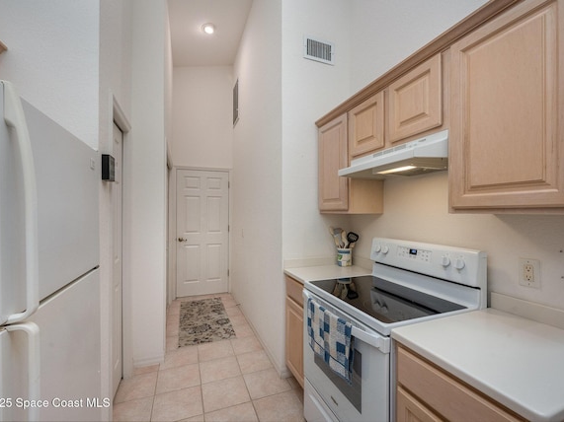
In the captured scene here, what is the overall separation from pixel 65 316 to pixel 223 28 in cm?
392

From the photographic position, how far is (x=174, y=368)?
2396mm

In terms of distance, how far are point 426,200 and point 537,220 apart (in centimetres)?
60

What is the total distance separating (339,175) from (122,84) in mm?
1760

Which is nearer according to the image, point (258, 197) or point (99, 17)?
point (99, 17)

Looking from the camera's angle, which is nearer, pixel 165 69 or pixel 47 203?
pixel 47 203

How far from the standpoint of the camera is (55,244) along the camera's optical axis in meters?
0.83

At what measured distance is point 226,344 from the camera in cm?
279

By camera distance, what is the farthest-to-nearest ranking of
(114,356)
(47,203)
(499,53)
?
(114,356) > (499,53) > (47,203)

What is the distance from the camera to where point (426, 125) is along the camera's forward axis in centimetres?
130

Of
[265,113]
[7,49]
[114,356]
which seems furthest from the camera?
[265,113]

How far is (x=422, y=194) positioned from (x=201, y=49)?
3.93 meters

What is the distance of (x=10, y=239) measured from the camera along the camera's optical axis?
588mm

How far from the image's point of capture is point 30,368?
610 mm

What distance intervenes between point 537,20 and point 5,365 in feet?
5.85

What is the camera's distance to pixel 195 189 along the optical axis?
440cm

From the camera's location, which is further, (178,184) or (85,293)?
(178,184)

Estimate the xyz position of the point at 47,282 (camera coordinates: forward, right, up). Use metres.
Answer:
(0.78, -0.67, -0.21)

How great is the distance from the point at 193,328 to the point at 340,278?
216 cm

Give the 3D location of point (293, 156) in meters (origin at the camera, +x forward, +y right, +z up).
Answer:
(2.29, 0.11, 0.48)

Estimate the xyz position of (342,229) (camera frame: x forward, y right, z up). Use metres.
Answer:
(2.42, 0.56, -0.17)

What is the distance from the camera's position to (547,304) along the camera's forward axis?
1.11 metres

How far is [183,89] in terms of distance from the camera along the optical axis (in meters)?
4.40
